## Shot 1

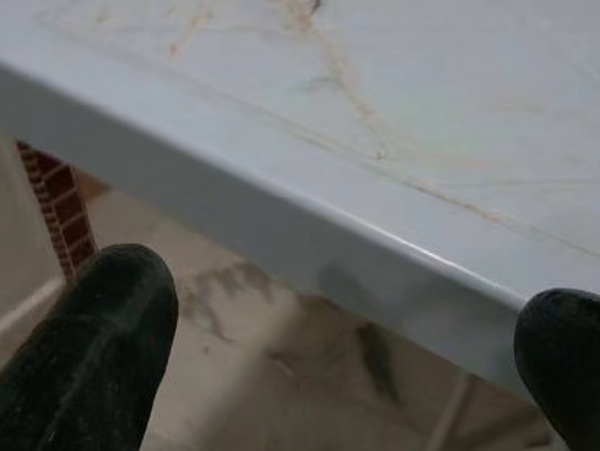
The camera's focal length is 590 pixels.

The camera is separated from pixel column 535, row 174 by 217 mm.
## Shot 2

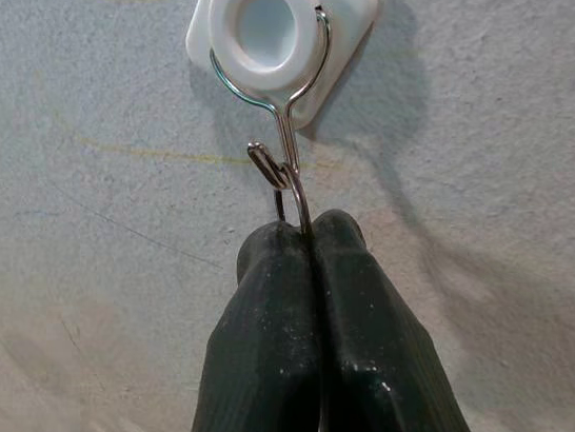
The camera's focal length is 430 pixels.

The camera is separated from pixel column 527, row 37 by 94 mm.
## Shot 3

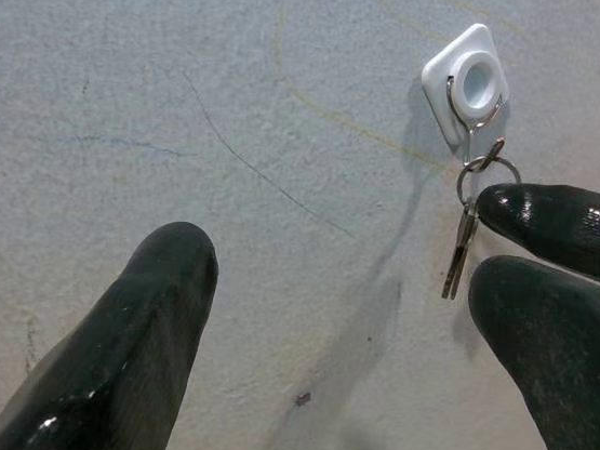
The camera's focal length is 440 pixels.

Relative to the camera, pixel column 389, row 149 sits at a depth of 197 mm.
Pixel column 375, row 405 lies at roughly 225 mm from the camera.
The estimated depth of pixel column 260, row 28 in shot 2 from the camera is 110 mm.
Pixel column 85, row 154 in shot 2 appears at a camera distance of 168 mm.
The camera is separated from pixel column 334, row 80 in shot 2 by 112 mm.
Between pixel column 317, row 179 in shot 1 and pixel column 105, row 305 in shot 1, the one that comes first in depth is pixel column 105, row 305 in shot 1.
